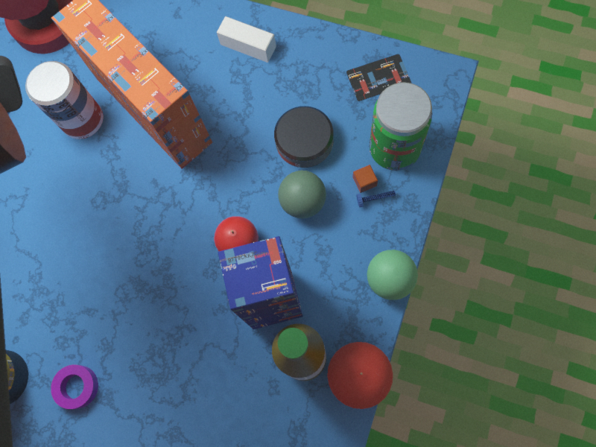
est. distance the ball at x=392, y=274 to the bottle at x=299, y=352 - 226 mm
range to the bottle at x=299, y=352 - 633 mm
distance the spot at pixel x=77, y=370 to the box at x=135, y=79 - 391 mm
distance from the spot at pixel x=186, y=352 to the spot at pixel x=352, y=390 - 239 mm
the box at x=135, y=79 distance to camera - 798 mm
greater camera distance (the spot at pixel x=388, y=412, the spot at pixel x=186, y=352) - The spot at pixel x=388, y=412
